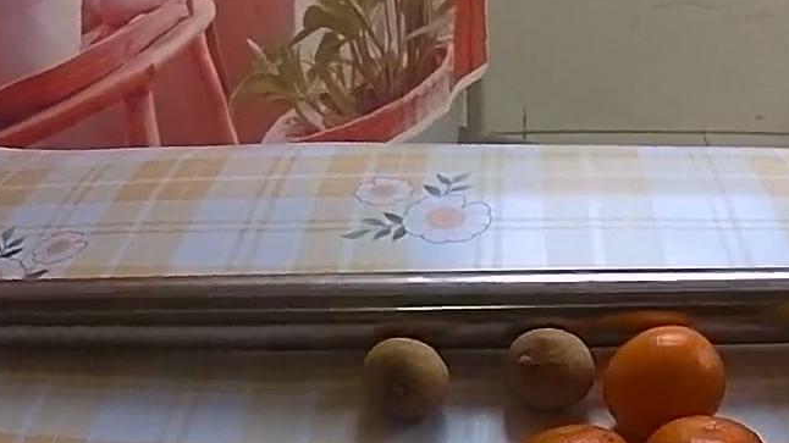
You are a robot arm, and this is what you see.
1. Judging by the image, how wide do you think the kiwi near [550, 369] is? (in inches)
1.1 inches
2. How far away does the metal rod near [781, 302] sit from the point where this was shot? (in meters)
0.315 meters
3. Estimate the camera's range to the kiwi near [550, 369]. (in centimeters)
29.1 centimeters
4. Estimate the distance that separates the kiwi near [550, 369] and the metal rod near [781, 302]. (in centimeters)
8.8 centimeters
